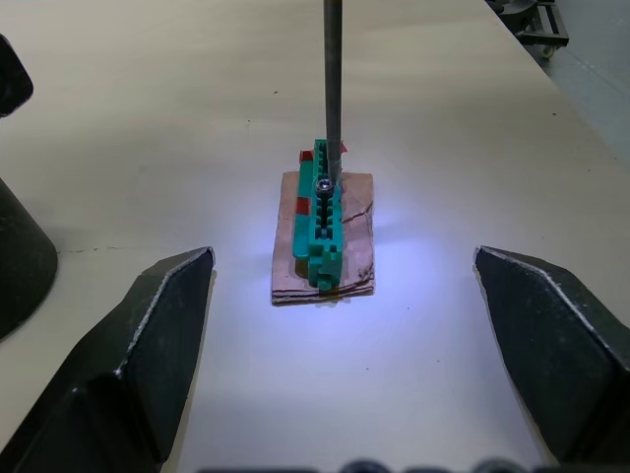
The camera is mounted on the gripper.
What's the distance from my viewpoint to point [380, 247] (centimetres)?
Estimated at 11.3 centimetres.

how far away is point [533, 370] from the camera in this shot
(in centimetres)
7.5 centimetres from the camera.

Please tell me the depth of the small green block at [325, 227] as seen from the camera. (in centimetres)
Looks like 9.8 centimetres.

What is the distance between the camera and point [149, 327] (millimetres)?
65 millimetres.

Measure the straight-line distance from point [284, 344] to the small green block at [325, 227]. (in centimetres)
That's roughly 3.1 centimetres.

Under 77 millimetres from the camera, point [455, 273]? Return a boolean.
false

